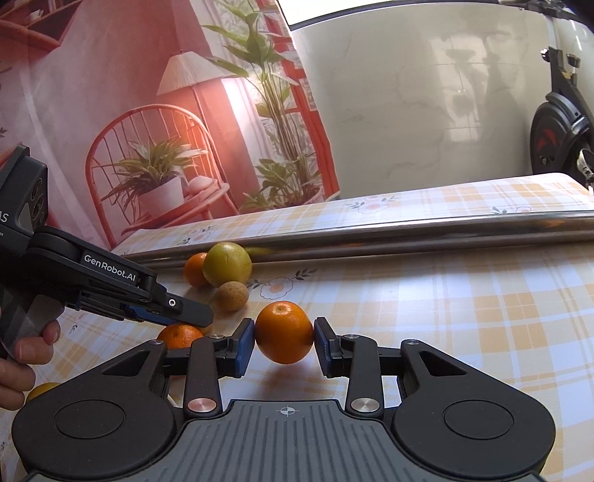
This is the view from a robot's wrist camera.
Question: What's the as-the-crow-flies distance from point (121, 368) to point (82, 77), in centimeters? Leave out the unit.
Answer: 86.1

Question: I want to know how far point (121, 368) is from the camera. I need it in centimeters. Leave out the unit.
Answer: 7.2

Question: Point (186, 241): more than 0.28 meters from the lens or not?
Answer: Yep

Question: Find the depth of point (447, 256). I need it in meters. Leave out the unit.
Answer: 0.202

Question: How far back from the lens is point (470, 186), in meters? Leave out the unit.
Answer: 0.295

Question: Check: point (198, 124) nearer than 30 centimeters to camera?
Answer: Nope

